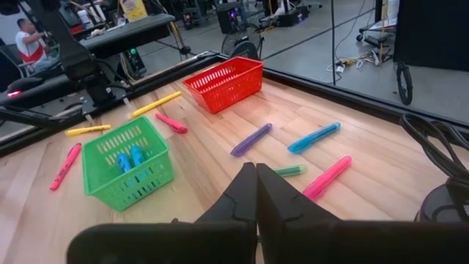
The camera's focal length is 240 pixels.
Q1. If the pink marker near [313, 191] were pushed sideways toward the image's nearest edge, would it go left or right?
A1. right

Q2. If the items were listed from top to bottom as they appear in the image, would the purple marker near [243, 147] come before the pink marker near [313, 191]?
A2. yes

